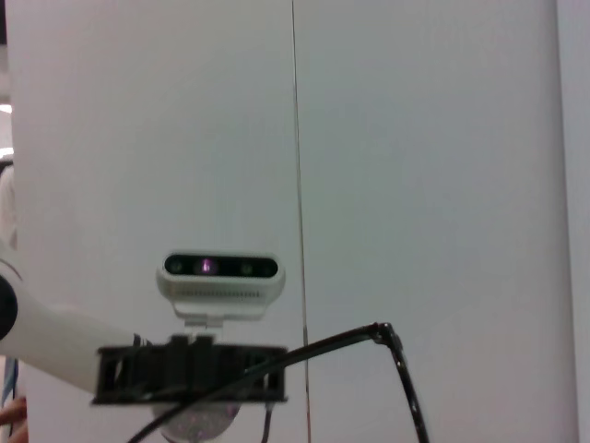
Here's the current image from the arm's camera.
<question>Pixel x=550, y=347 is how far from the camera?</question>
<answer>Its depth is about 31.9 in.</answer>
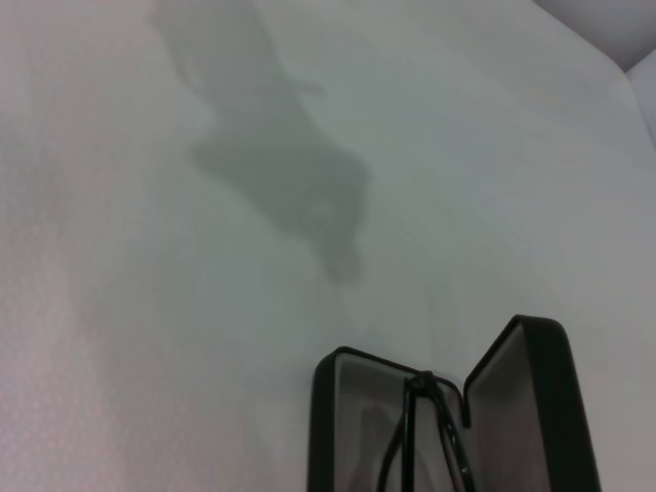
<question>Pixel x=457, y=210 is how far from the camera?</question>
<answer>Its depth is about 13.4 in.</answer>
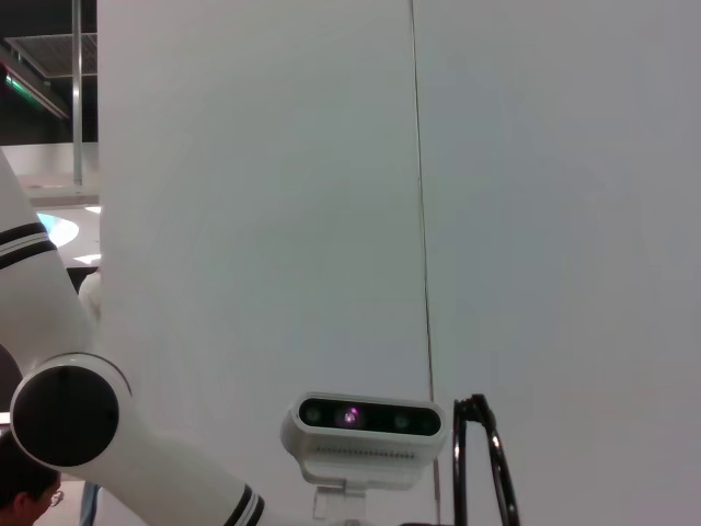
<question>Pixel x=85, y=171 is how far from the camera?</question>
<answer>Its depth is about 141.3 in.</answer>
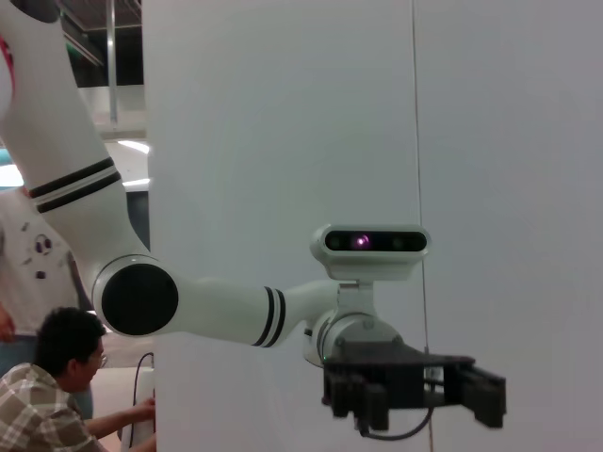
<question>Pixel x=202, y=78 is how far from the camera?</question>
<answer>Its depth is about 33.3 in.</answer>
